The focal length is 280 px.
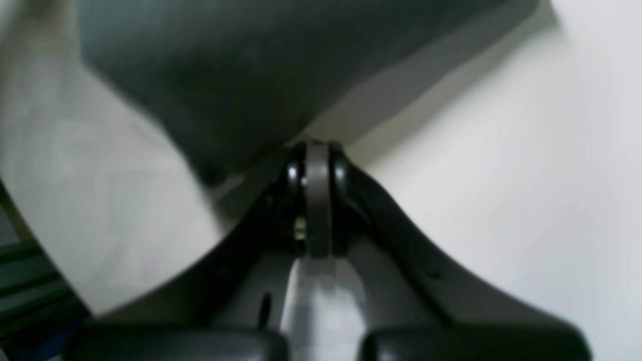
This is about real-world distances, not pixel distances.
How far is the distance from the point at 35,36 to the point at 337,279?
189 millimetres

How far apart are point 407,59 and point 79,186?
0.555 ft

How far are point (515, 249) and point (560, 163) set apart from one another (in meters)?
0.04

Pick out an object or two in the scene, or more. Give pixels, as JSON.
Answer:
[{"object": "T-shirt", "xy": [241, 65]}]

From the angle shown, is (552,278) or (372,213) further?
(552,278)

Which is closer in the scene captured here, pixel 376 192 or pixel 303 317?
pixel 376 192

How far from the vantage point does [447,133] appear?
0.11 metres

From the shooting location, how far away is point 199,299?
0.05m

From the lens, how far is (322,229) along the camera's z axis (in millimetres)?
94

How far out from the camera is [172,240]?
0.442 feet

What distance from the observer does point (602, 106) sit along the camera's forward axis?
101mm

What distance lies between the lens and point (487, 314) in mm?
47

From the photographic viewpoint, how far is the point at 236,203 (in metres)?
0.13

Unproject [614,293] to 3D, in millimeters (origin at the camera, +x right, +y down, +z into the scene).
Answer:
(116, 45, 107)

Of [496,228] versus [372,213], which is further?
[496,228]

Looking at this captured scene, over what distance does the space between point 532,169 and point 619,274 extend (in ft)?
0.18

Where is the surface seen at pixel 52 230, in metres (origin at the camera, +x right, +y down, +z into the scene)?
(-0.144, 0.027, 0.145)

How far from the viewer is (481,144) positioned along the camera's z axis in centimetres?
10.9
